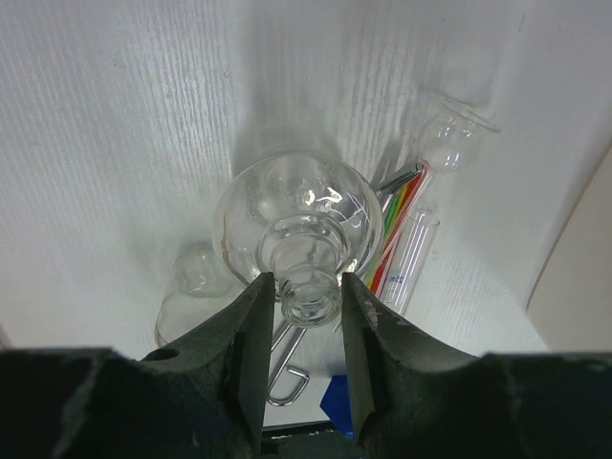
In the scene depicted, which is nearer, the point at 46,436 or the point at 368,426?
the point at 46,436

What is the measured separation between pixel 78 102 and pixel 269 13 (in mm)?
95

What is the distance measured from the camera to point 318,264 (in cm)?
15.7

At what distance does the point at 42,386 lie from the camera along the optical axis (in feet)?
0.104

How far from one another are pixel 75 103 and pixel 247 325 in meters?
0.146

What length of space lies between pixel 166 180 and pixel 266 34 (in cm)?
8.8

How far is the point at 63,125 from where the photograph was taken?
0.568 ft

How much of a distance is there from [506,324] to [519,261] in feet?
0.220

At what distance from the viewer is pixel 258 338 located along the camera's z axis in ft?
0.316

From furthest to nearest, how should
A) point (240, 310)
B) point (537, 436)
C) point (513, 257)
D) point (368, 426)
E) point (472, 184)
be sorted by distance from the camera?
1. point (513, 257)
2. point (472, 184)
3. point (240, 310)
4. point (368, 426)
5. point (537, 436)

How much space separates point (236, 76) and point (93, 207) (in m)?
0.105

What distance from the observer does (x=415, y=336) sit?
0.083 m

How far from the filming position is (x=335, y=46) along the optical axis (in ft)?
0.553

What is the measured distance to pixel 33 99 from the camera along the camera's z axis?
0.544ft

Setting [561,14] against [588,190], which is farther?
[588,190]

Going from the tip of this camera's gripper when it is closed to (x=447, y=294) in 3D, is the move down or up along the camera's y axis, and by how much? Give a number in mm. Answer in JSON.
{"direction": "down", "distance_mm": 28}

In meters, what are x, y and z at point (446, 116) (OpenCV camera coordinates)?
(0.070, -0.058, 0.193)

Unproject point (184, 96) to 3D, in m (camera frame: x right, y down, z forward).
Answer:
(-0.059, -0.062, 0.173)

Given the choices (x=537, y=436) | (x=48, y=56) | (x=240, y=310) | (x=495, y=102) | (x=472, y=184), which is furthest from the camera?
(x=472, y=184)

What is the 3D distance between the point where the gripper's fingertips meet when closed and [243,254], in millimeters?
39

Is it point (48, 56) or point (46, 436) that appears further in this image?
point (48, 56)

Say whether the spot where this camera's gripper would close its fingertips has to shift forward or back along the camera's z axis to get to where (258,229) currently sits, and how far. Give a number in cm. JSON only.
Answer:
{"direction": "forward", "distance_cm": 2.3}

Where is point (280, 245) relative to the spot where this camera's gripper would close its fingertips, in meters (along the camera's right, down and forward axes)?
(-0.011, -0.012, 0.015)

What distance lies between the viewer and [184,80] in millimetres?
169

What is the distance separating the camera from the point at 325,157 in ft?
0.607

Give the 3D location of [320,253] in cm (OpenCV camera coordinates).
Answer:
(0.4, 1.1, 16.1)

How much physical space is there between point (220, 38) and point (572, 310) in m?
0.258
